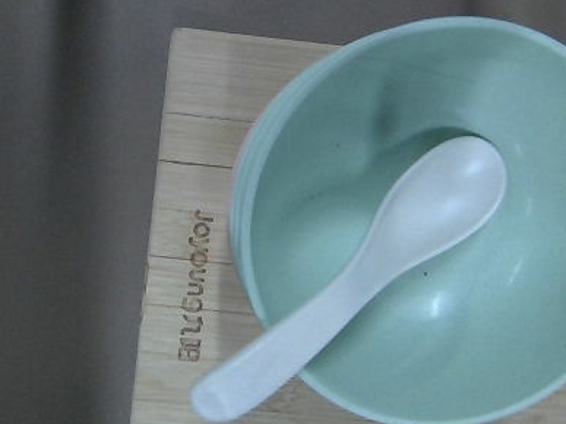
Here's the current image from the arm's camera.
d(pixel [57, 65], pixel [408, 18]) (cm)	17
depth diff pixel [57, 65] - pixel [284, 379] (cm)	10
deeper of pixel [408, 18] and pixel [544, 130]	pixel [408, 18]
